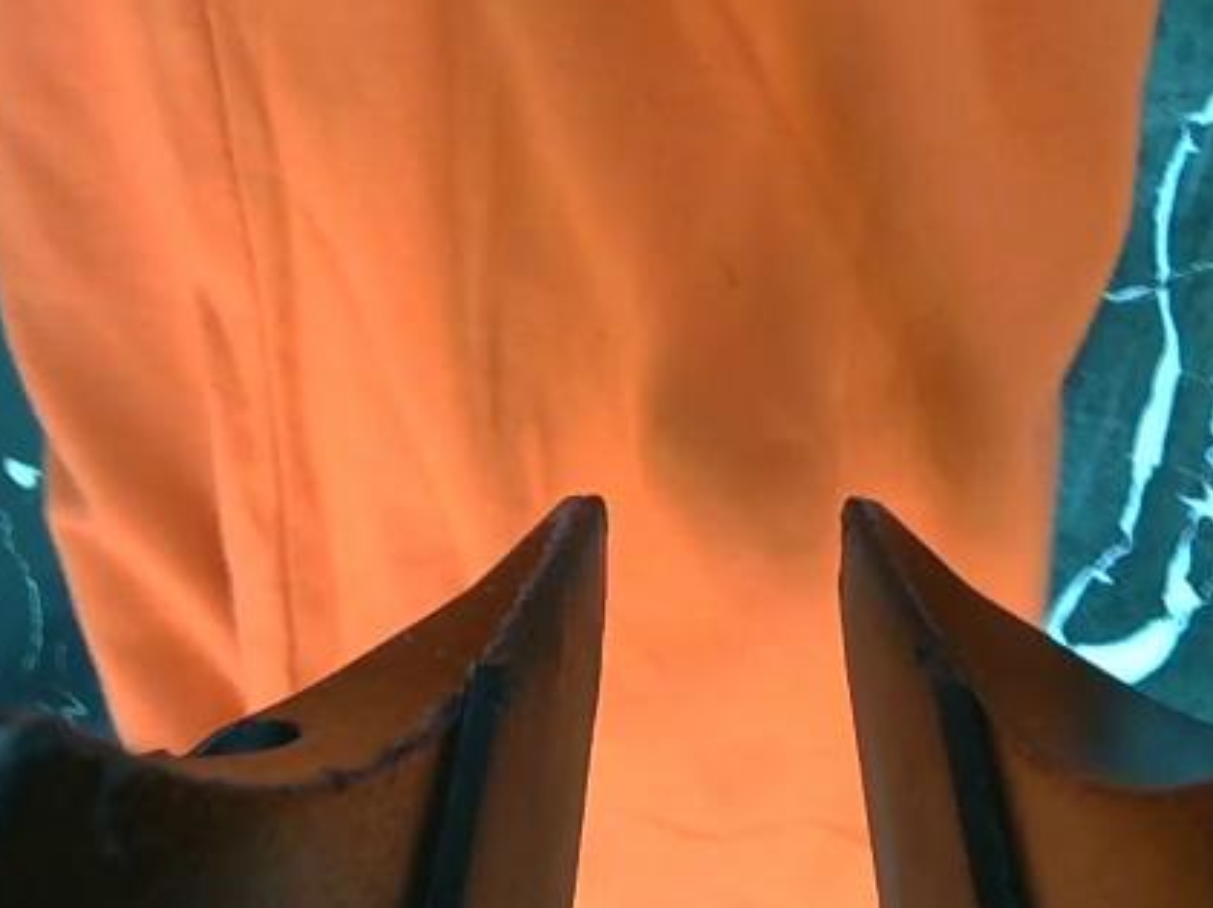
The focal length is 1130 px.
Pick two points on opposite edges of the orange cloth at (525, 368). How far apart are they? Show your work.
Physical span ~ 15.6 cm
Edge pixels: (21, 368), (1064, 368)
Span in pixels = 1064 - 21 = 1043 px
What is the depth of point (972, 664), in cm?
8.9
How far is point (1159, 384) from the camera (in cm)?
16.1
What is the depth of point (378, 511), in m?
0.173
